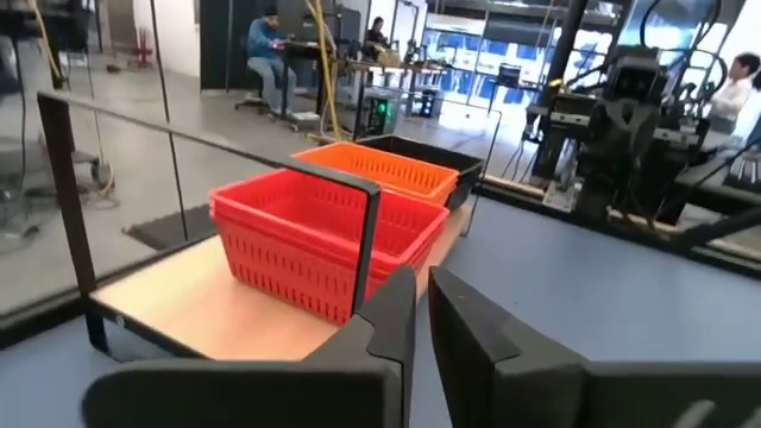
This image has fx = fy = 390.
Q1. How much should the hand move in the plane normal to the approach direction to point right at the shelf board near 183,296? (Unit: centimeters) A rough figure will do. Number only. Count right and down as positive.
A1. -16, +9

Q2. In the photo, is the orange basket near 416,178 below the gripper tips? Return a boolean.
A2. false

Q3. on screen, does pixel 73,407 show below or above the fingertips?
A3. below

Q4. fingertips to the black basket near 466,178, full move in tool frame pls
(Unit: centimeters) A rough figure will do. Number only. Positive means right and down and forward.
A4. +9, +6, +38

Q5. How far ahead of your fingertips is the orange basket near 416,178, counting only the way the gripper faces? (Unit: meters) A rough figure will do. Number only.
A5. 0.34

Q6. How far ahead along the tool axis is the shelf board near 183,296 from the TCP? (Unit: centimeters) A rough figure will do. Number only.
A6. 15

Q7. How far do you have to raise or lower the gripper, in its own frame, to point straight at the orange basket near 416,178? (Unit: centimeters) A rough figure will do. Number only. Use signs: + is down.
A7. +5

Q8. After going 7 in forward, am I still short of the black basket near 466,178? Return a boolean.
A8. true

